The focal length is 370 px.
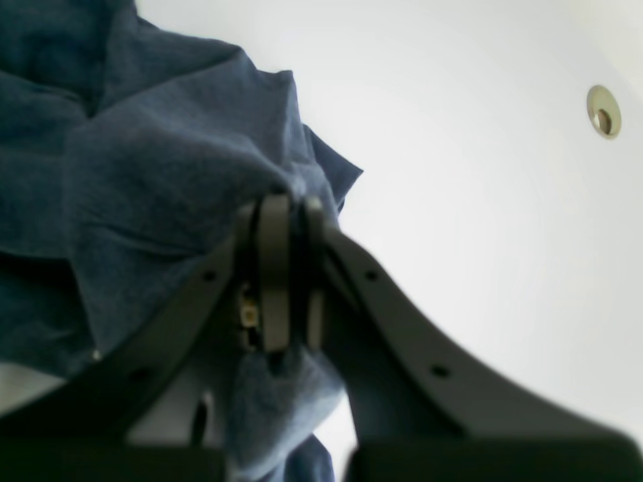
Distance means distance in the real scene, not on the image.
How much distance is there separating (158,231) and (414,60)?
274 millimetres

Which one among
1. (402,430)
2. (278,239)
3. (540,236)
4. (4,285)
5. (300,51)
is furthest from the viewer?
(540,236)

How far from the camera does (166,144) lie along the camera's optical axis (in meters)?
0.12

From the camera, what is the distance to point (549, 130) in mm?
398

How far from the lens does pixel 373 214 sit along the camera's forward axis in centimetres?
28.0

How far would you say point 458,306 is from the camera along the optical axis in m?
0.32

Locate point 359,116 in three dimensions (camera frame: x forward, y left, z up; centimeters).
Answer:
(28.0, -2.8, 9.4)

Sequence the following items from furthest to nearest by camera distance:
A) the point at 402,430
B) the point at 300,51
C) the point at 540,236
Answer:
1. the point at 540,236
2. the point at 300,51
3. the point at 402,430

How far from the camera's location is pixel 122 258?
120 millimetres

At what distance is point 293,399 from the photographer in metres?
0.11

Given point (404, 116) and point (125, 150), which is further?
point (404, 116)

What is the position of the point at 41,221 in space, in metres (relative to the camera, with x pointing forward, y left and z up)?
(0.143, 0.117, 0.008)

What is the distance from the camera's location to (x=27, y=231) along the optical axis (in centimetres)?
14.2

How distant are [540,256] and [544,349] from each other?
8.8cm

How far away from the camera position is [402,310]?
2.93 inches

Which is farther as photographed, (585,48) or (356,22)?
(585,48)

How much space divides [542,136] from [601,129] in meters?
0.12

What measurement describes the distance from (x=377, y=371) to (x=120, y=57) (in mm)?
176

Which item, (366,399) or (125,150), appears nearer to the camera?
(366,399)

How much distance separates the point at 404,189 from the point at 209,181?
8.17 inches

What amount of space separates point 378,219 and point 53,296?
210 mm

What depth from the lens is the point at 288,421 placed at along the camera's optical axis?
4.36 inches

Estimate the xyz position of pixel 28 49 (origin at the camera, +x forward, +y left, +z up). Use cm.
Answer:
(15.4, 13.2, 8.7)
